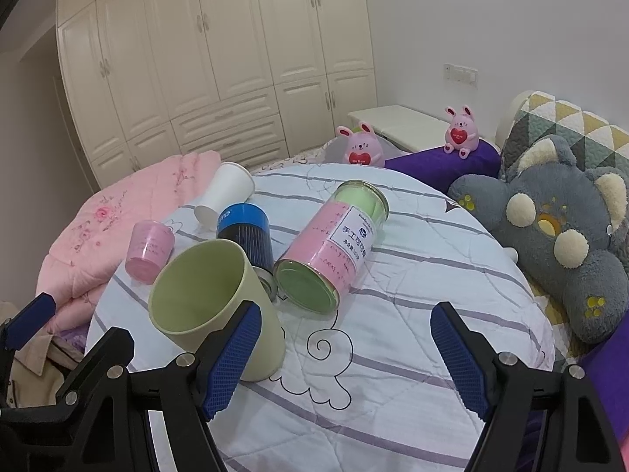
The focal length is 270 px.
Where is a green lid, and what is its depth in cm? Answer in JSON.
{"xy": [306, 288], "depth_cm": 22.0}
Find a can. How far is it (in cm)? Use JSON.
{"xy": [319, 268], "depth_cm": 20.4}
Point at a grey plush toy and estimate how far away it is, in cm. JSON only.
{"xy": [564, 217], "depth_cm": 49.0}
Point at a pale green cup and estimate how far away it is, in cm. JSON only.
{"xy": [200, 290], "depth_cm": 18.7}
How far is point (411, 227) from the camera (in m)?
0.315
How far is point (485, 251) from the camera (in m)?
0.270
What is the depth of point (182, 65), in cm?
128.8
